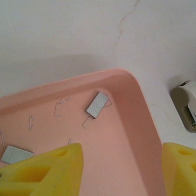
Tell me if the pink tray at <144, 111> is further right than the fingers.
Yes.
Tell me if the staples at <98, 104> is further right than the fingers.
No.
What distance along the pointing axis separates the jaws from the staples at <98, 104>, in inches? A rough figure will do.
4 in.
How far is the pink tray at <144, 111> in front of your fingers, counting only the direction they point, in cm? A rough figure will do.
8 cm.
